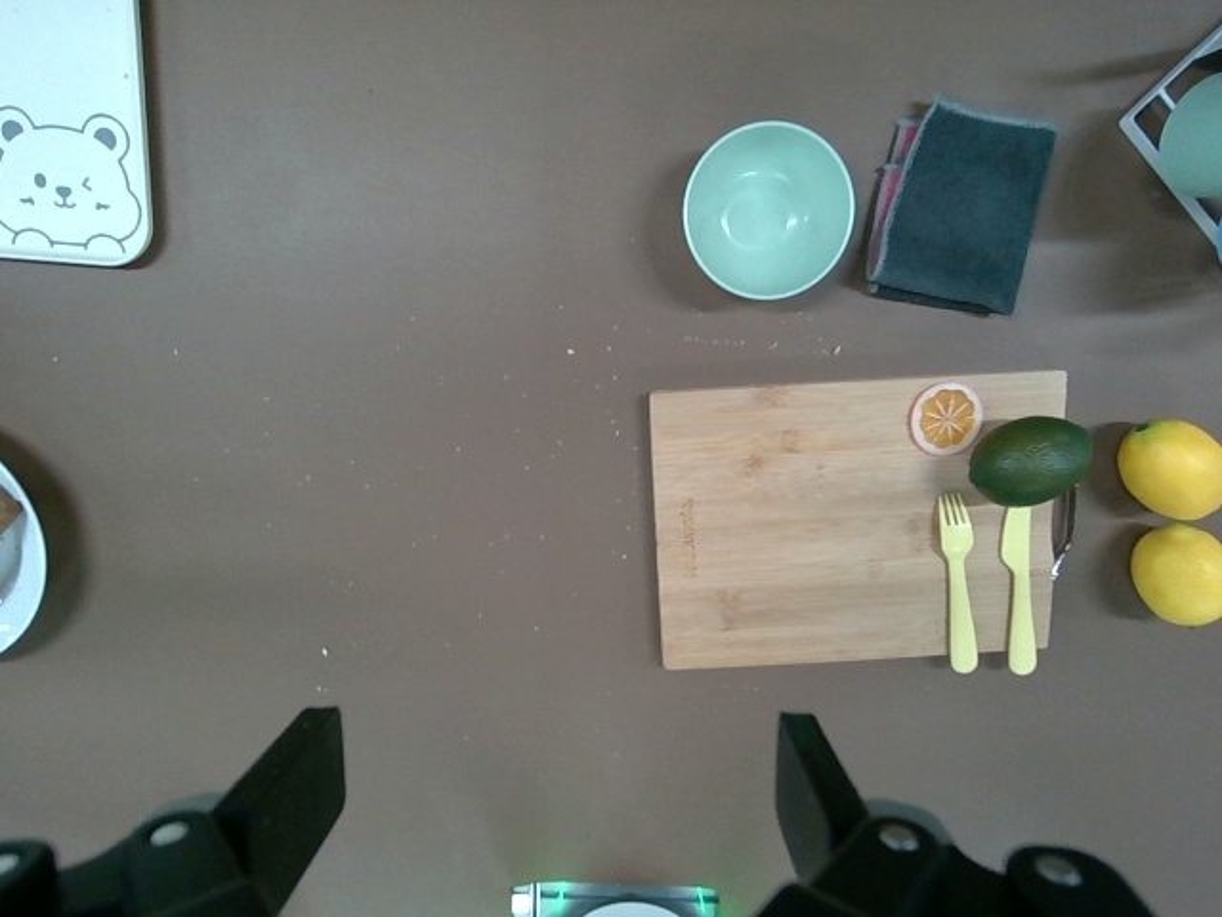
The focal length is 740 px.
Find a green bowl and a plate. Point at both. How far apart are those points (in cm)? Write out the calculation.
Green bowl: at (770, 190), depth ≈ 54.4 cm
Plate: at (23, 545), depth ≈ 60.1 cm
Difference in the image plane ≈ 65.8 cm
Depth difference = 60.1 − 54.4 = 5.7 cm
Distance = √(difference in the image plane² + depth difference²) = √(65.8² + 5.7²) = 66.0 cm
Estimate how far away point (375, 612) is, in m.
0.64
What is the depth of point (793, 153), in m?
0.52
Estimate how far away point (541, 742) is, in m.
0.66
